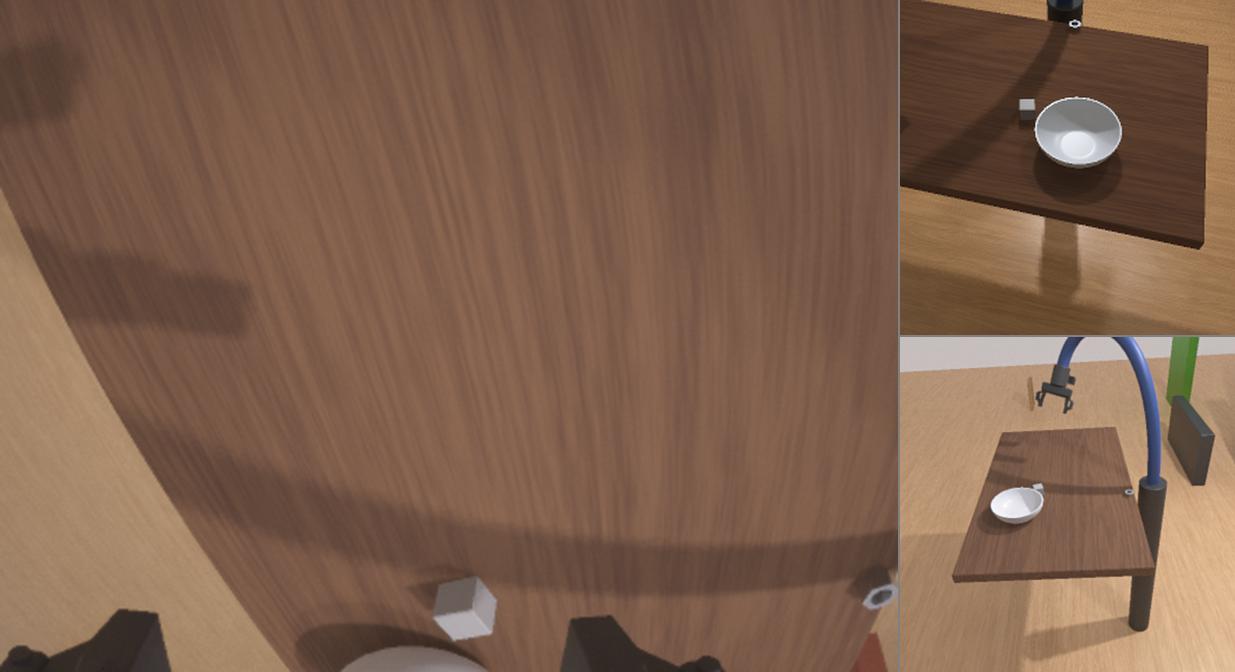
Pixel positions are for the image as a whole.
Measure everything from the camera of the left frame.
To line up with the nut at 880,588, the gripper must shift right.
Measured along the approach axis, the fingertips are short of the nut at 880,588 by 16.0 centimeters.
To grasp the cube at 465,607, the jaws have to slide right.
Ignoring sideways offset, the cube at 465,607 is ahead of the fingertips along the tool axis by 22.2 centimeters.
